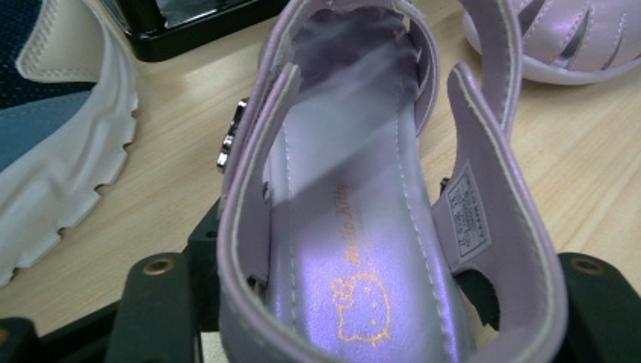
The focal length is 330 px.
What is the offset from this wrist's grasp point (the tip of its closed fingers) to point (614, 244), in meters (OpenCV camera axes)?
(0.093, 0.014, 0.000)

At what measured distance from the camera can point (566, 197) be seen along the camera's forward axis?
4.88 inches

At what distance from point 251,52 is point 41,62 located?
3.53 inches

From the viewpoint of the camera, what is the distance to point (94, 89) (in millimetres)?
117

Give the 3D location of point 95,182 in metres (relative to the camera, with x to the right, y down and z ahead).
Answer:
(-0.082, 0.000, 0.119)

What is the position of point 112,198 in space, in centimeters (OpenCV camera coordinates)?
(-7.8, 0.6, 12.2)

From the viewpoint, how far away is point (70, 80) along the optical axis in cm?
10.8

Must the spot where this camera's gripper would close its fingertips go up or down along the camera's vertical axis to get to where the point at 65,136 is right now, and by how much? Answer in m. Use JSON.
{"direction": "up", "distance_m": 0.022}

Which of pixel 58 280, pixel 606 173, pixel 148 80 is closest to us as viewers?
pixel 58 280

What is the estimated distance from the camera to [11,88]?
0.10 metres

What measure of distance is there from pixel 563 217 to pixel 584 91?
0.08 m

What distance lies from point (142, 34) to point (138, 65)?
0.02 metres

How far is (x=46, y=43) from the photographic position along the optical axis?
0.349 feet

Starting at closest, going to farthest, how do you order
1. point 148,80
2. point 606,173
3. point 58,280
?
point 58,280 < point 606,173 < point 148,80

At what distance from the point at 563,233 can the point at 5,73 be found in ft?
0.61

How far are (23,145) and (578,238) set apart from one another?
183 mm

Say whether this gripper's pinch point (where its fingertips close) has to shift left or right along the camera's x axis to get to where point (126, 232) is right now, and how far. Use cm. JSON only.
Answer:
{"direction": "left", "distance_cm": 7.8}

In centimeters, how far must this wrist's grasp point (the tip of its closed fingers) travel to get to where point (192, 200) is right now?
5.8

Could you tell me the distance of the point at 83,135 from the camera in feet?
0.37

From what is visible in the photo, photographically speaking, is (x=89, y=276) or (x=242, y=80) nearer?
(x=89, y=276)

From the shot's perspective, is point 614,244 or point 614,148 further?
point 614,148

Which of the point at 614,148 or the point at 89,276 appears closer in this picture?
the point at 89,276

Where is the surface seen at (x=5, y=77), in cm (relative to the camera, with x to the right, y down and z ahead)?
(-9.2, -3.0, 9.5)

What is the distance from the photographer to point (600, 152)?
136 mm

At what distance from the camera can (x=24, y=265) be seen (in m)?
0.10

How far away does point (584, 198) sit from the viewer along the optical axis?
0.405ft

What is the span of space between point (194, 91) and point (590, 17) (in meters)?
0.17
